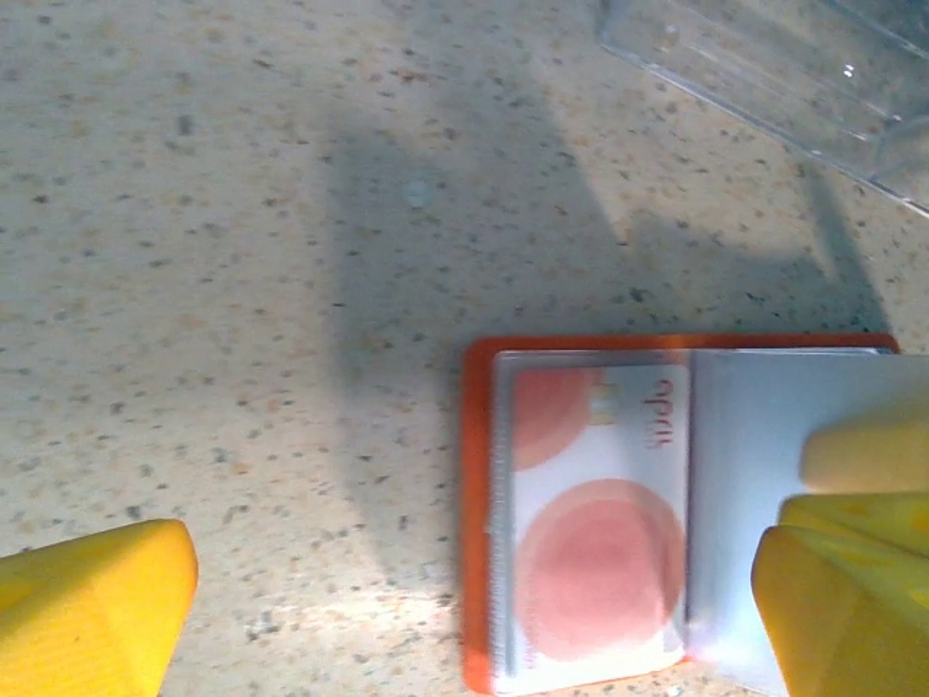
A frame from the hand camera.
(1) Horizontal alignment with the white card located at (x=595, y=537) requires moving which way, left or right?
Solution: right
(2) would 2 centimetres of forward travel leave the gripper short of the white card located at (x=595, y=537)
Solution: yes
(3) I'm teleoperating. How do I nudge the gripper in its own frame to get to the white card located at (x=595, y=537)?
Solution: right: 3.6 centimetres, then down: 5.1 centimetres, then forward: 5.4 centimetres
